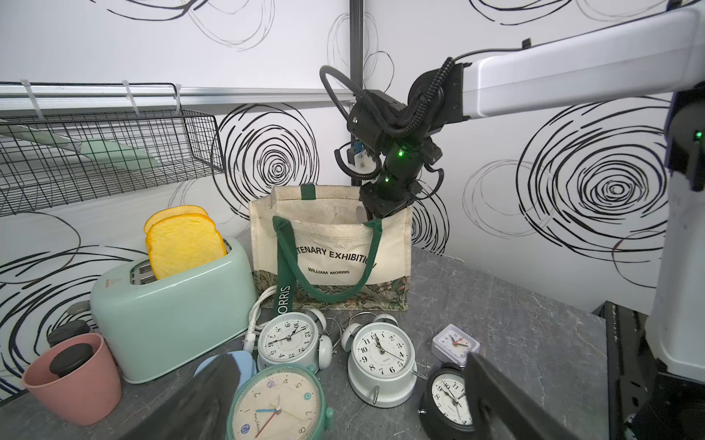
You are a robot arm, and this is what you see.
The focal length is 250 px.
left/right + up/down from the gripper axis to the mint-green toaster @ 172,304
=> 280 mm to the left, 195 mm down
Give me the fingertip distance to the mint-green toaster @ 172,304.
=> About 411 mm
